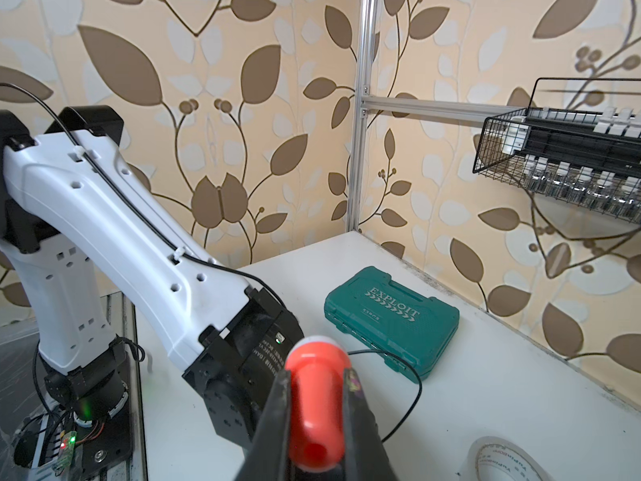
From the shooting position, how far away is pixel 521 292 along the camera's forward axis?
0.59 meters

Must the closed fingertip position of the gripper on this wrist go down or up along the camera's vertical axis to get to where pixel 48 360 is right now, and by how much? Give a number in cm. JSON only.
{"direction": "down", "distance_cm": 9.6}

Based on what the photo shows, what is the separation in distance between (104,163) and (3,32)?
0.49 meters

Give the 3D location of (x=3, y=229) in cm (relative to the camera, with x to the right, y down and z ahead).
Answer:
(-27.5, -0.9, 22.8)

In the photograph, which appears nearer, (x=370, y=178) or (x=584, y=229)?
(x=584, y=229)

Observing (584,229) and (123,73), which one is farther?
(123,73)

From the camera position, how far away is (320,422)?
73 mm

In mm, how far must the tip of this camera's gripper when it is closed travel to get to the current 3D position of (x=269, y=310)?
148

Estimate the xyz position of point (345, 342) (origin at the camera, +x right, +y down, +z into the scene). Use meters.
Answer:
(0.053, 0.200, 0.573)

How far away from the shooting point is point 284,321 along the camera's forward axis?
244 mm

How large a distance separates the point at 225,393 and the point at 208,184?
609mm

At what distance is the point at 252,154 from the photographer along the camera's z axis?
2.427ft

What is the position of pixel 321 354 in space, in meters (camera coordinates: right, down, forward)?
(0.000, 0.036, 0.092)

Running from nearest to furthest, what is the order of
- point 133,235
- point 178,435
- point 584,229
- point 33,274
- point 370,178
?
point 133,235 < point 33,274 < point 178,435 < point 584,229 < point 370,178

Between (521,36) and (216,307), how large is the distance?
663 mm

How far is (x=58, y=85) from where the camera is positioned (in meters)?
0.48

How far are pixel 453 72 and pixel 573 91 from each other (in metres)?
0.23

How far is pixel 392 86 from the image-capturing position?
75.0cm

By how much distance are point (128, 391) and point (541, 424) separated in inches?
27.11

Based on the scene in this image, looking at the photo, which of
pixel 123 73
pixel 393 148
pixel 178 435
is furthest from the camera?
pixel 393 148

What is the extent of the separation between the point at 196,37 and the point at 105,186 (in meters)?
0.54

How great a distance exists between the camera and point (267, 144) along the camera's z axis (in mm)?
752

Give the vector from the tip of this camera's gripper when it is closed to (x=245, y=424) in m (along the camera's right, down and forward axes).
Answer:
(-0.055, 0.079, 0.106)

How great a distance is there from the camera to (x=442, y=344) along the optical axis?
0.51 metres

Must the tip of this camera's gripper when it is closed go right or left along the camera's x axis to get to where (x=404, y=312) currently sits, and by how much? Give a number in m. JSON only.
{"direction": "right", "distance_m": 0.178}

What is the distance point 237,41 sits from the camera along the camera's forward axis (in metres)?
0.62
